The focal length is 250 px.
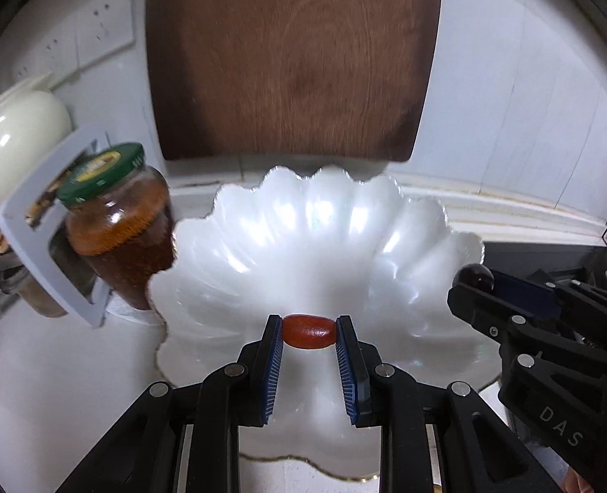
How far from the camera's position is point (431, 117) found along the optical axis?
0.796 ft

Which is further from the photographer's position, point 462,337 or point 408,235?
point 408,235

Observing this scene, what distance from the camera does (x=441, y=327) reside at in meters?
0.20

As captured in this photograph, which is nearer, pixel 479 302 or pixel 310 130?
pixel 479 302

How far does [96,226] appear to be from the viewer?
0.14 meters

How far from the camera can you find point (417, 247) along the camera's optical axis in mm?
256

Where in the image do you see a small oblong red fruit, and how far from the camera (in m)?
(309,332), 0.117 m

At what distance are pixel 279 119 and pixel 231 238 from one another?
12.3cm

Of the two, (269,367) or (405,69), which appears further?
(405,69)

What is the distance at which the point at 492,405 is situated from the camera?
150mm

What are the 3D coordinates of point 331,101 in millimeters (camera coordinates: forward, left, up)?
(206, -25, 134)

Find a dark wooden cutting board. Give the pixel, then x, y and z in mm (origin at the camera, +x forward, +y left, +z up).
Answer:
(291, 69), at (184, 11, 156)

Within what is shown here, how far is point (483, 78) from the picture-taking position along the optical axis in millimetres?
193

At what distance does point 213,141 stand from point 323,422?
26.4 centimetres

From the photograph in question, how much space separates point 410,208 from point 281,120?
0.16 metres

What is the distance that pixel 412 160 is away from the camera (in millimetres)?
285

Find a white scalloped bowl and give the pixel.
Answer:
(312,234)

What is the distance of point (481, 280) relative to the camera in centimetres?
11.4

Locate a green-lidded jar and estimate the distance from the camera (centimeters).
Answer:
(118,221), 14.9 centimeters

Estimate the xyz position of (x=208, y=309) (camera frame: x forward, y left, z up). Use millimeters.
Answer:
(196, 79, -52)

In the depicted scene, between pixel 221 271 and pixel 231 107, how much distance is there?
0.15 m
